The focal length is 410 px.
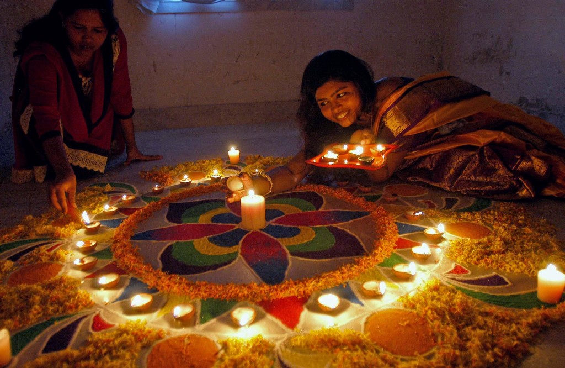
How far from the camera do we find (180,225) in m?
2.19

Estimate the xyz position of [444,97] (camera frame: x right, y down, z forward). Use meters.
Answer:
(0.97, -0.52, 2.48)

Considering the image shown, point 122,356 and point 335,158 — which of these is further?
point 335,158

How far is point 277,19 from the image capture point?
5059mm

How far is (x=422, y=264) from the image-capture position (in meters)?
1.71

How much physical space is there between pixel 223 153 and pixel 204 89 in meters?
1.69

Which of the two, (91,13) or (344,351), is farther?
(91,13)

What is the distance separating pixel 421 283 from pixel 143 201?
5.68 ft

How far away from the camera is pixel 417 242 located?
75.0 inches

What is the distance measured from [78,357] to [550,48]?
174 inches

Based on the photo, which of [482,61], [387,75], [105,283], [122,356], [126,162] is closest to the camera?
[122,356]

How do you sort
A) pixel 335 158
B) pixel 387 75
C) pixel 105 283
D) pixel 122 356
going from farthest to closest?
pixel 387 75 → pixel 335 158 → pixel 105 283 → pixel 122 356

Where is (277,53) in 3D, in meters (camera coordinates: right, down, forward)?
(-0.06, -1.63, 5.18)

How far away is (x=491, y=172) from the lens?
241 centimetres

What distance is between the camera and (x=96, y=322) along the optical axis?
1391 mm

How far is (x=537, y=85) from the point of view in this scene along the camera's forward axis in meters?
4.03

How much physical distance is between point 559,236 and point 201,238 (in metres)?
1.68

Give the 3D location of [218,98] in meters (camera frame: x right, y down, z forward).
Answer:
(-0.81, -1.07, 5.17)

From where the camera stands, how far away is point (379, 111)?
2.46 m

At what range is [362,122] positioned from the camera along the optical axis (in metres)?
2.55

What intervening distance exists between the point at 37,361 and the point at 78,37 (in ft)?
6.87

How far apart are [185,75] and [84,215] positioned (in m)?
3.29

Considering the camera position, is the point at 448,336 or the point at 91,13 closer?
the point at 448,336
